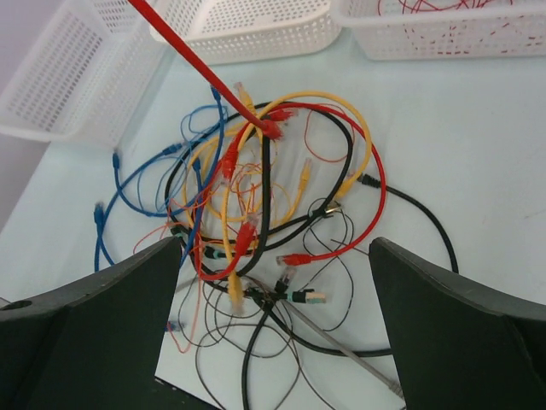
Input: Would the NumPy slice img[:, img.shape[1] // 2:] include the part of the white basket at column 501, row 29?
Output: yes
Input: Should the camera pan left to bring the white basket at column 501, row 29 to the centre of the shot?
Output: no
